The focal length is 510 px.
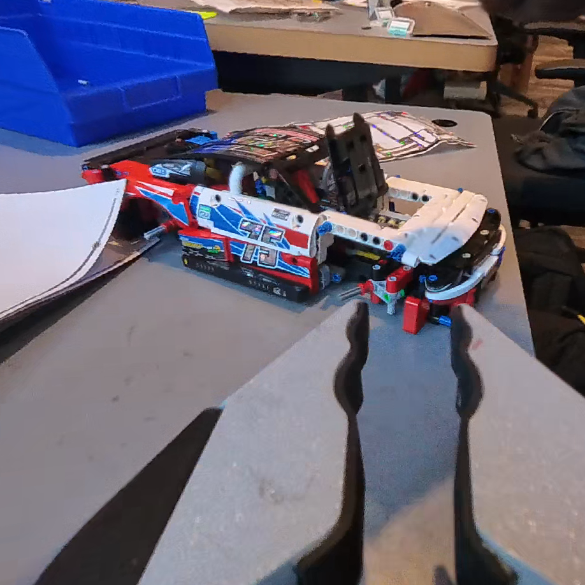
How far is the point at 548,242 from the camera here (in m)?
0.882

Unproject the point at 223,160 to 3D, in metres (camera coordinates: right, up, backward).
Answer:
(-0.036, 0.080, -0.357)

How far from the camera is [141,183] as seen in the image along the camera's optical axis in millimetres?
385

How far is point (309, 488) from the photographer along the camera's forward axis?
3.03 inches

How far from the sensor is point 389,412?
0.797ft

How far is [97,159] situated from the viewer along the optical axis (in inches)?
16.78

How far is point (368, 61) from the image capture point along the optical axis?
2.398 ft

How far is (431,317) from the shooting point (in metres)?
0.299

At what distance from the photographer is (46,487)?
0.231 m

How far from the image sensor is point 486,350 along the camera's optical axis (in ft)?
0.338
